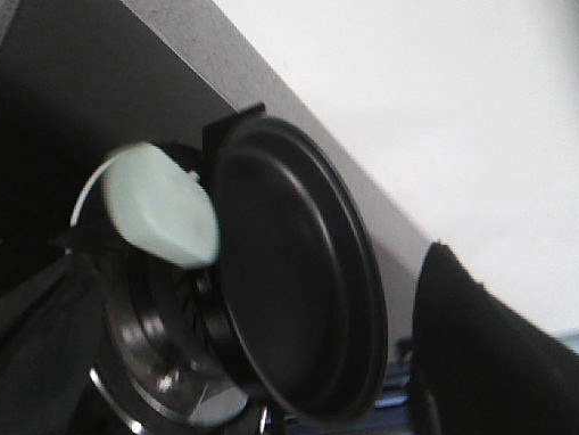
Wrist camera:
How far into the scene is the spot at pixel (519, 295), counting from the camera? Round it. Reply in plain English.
Somewhere near 40 in.
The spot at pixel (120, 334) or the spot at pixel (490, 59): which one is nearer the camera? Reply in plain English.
Should be the spot at pixel (120, 334).
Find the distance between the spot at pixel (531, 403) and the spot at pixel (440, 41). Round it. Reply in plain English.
Estimated: 19 in.
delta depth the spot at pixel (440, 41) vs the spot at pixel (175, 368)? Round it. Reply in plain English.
The gap is 9 in.
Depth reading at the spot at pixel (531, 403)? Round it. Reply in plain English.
Roughly 3 in from the viewpoint.
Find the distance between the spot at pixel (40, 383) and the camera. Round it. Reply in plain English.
Its depth is about 3 in.
